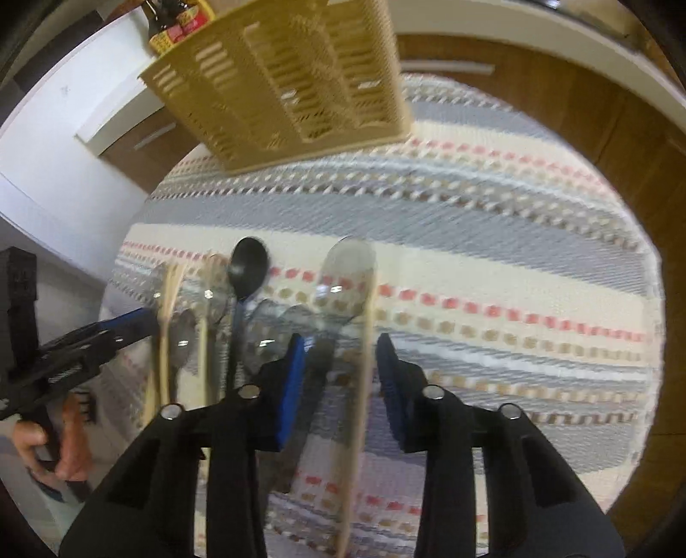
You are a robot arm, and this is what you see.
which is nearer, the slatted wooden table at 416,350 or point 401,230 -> I can't see the slatted wooden table here.
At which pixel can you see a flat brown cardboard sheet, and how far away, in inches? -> I can't spot any flat brown cardboard sheet.
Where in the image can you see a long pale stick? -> 364,386
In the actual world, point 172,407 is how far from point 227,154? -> 8.8 inches.
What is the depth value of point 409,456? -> 4.7 inches.
